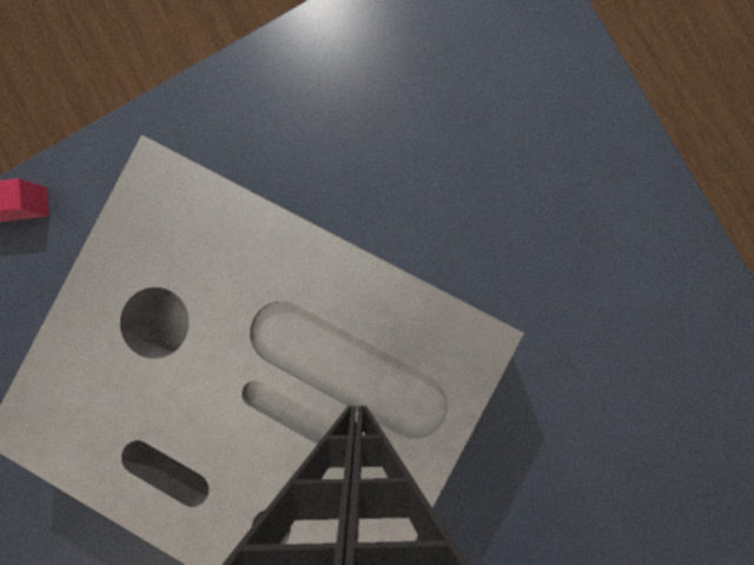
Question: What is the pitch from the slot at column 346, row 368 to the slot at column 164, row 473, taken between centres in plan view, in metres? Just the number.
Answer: 0.093

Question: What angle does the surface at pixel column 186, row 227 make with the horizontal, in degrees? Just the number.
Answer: 0

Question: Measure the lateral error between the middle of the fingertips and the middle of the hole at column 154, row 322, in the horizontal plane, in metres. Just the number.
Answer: 0.100

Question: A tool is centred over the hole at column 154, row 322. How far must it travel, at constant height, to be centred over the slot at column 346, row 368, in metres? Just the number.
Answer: 0.089

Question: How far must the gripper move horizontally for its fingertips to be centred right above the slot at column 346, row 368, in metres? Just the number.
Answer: 0.016

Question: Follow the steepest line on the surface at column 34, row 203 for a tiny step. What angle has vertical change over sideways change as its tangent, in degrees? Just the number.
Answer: 90

